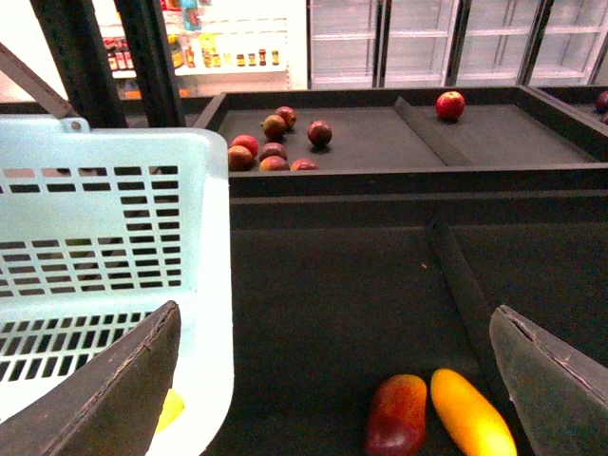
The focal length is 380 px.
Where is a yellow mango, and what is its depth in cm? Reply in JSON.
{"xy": [471, 414], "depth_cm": 43.3}
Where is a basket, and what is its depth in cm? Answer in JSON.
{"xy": [113, 237], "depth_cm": 39.0}
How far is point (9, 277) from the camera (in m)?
0.382
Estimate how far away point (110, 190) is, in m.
0.352
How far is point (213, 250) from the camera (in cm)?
25.1
